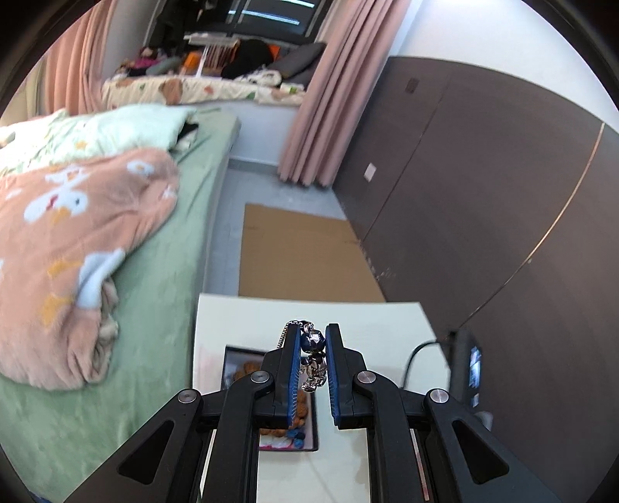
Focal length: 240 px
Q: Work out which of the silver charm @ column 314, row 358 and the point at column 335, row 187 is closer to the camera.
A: silver charm @ column 314, row 358
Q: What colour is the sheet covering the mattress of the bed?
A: The sheet covering the mattress is light green.
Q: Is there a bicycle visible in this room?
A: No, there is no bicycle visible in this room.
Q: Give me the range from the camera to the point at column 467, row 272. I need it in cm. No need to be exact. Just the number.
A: 70
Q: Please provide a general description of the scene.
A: The photo shows a bedroom in which a dark gripper holds a shiny silver object above a pale table. A bed with a patterned blanket stands on the left, and a cluttered window ledge with curtains is in the background. A large dark panelled surface occupies the right side.
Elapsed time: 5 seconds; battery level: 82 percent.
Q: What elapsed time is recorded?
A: The recorded elapsed time is 5 seconds.
